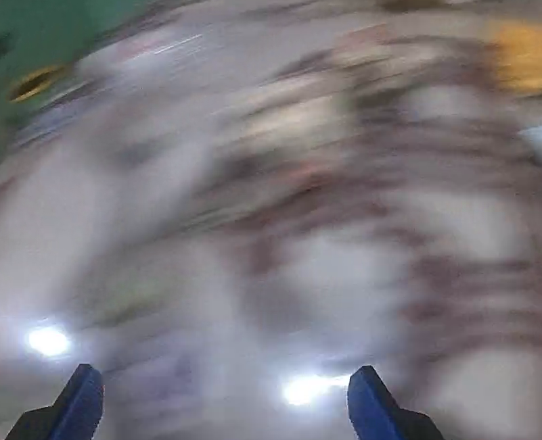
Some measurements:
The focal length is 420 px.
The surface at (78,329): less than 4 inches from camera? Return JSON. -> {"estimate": false}
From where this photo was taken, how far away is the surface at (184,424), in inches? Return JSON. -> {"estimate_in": 6.9}
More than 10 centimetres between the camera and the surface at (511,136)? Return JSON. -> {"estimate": true}
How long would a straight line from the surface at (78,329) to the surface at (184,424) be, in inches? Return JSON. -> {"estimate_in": 3.4}
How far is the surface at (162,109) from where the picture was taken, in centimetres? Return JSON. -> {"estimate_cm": 35.7}
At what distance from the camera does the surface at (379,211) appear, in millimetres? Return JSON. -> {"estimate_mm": 252}
